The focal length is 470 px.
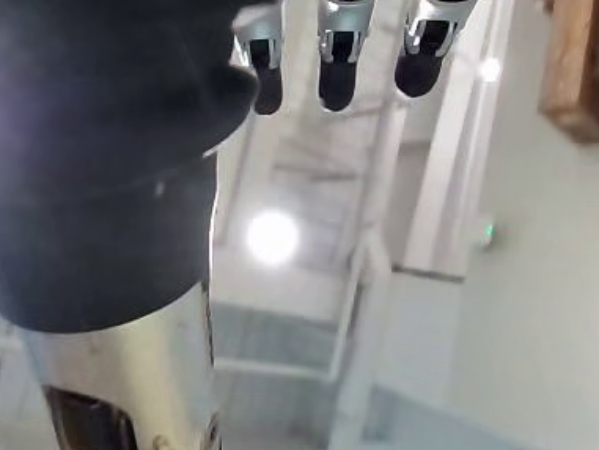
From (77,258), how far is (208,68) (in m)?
0.029

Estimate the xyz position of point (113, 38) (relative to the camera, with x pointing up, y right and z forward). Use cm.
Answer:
(1.9, -1.9, 4.8)

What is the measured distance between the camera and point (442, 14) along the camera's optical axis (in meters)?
0.148

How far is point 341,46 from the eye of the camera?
0.582 feet

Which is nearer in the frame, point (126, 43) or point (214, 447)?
point (126, 43)

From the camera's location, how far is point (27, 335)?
0.221ft

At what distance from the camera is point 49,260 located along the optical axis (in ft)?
0.191

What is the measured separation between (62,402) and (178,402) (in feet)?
0.058

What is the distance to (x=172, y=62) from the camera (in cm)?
5.2

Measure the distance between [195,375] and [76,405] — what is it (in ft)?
0.060

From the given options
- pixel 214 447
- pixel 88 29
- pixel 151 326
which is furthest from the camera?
pixel 214 447

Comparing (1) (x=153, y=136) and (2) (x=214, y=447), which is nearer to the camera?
(1) (x=153, y=136)

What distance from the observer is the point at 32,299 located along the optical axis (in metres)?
0.062

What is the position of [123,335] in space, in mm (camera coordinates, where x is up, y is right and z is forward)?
(-15, -25, 66)

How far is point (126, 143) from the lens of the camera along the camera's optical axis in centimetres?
5.4

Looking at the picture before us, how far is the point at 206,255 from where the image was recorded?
7.3cm

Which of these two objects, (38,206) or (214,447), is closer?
(38,206)

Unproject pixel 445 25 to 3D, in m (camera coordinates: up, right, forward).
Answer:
(0.064, 0.046, 0.156)

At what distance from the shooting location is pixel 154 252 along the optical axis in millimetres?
63

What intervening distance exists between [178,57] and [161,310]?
3.5cm

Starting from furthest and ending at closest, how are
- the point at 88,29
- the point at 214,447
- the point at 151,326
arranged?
the point at 214,447 > the point at 151,326 > the point at 88,29
